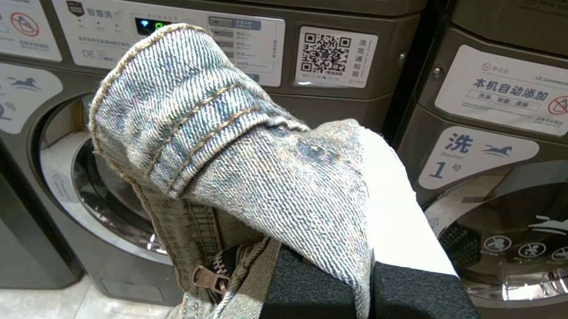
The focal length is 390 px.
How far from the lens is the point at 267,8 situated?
1.559 ft

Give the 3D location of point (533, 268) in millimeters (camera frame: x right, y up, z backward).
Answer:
(553, -242, -838)

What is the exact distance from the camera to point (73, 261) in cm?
116.8

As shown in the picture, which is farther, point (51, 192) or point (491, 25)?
point (51, 192)

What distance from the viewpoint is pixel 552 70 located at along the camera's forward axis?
47.1 centimetres

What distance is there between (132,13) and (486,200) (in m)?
0.620

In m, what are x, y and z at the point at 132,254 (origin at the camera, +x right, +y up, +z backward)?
(-0.345, -0.218, -0.945)

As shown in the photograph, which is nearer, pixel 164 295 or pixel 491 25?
pixel 491 25

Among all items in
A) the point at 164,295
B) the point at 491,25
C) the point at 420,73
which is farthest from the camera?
the point at 164,295

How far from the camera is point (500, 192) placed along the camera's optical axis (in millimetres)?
655

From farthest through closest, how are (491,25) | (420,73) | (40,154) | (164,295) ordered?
(164,295)
(40,154)
(420,73)
(491,25)

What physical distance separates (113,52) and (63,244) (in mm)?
761

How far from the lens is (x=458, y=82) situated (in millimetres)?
515

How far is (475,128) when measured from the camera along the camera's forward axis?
1.835ft

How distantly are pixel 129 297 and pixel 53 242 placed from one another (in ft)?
0.868

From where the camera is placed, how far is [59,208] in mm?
850

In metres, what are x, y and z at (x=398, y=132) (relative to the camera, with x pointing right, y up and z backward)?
(0.192, 0.045, -0.648)

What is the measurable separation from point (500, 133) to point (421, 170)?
5.35 inches

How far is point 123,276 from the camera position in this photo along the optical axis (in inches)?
42.11

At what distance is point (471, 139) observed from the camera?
575 mm

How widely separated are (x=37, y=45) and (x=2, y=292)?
96.9cm

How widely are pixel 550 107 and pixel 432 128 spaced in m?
0.158

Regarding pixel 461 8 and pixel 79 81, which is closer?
pixel 461 8
